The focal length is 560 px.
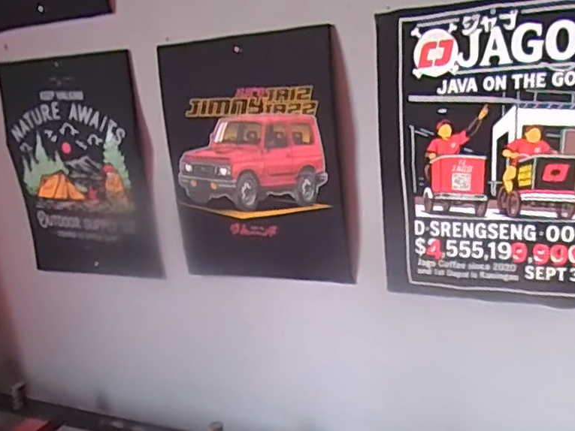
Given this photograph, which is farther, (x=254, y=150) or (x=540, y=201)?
(x=254, y=150)

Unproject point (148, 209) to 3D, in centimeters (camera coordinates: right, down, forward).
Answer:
(-25.7, -1.0, 103.1)

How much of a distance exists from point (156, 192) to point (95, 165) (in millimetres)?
122

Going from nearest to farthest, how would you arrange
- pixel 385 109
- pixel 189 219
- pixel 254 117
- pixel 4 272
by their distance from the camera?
pixel 385 109
pixel 254 117
pixel 189 219
pixel 4 272

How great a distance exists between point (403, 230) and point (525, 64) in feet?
0.882

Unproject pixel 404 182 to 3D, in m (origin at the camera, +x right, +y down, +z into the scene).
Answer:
(0.164, -0.047, 0.783)

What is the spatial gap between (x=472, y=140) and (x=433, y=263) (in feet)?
0.604

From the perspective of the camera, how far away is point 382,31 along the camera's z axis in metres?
0.752

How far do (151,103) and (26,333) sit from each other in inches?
25.70

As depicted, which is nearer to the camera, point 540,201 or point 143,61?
point 540,201

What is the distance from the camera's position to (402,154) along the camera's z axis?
773 mm

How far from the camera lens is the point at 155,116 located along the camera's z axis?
36.46 inches

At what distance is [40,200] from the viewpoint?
108.9 centimetres

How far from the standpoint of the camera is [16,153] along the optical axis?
1056 mm

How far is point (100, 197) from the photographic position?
3.438 ft

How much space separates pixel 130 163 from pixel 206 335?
1.200 ft

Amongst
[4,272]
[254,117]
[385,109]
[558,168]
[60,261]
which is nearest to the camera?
[558,168]

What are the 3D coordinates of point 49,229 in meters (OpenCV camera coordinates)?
(-0.471, 0.028, 1.104)

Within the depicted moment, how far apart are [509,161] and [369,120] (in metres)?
0.193

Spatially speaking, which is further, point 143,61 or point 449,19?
point 143,61

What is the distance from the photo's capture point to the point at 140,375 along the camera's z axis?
1206mm

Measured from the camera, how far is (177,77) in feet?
2.943

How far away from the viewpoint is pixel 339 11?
77.0 centimetres
